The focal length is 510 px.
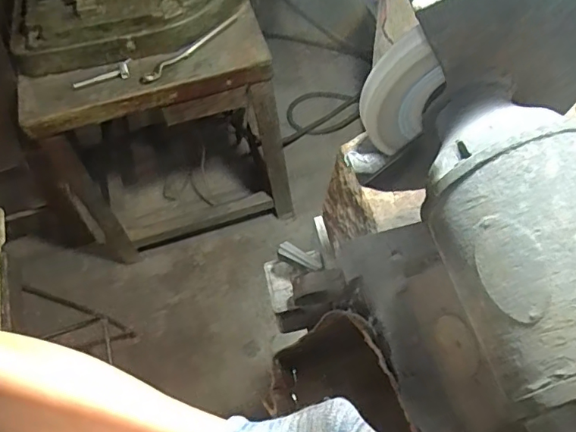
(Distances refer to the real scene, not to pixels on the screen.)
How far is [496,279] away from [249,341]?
1083 mm

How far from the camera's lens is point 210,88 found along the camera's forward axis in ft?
3.484

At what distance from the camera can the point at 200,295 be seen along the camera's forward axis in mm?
1492

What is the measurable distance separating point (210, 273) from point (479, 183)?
1.221 metres

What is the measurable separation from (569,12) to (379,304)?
355 mm

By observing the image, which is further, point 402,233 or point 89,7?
point 89,7

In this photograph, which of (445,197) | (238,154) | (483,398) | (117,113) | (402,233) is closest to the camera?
(445,197)

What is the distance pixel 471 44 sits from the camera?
1.417 feet

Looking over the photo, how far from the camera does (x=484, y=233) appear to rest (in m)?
0.375

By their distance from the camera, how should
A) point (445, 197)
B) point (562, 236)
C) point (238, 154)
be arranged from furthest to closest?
1. point (238, 154)
2. point (445, 197)
3. point (562, 236)

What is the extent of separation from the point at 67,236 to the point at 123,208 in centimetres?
18.5

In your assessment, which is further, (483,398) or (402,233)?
(402,233)

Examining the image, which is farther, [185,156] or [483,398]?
[185,156]

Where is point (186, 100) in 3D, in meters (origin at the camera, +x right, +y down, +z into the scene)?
(-0.213, -0.243, 1.073)

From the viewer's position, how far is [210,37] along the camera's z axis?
1.073 metres

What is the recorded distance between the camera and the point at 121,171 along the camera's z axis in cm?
183.2

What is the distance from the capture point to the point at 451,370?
0.517 m

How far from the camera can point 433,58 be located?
43.9cm

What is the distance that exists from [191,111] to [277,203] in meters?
0.494

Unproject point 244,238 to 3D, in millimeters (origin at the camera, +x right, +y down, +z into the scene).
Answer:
(-133, 68, 1556)

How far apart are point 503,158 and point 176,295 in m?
1.255

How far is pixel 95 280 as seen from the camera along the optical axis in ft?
4.972

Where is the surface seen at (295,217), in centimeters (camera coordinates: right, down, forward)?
(2.2, 0.6, 156.7)
